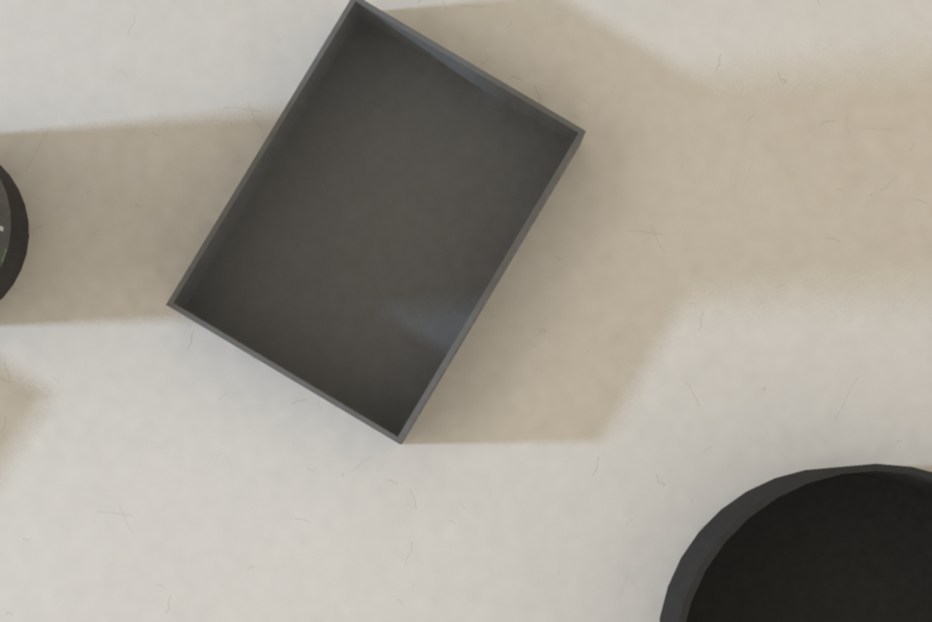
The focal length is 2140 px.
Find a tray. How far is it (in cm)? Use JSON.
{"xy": [376, 219], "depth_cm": 98.4}
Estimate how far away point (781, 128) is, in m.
0.990
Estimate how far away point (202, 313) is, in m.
0.981
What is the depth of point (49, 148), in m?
0.989
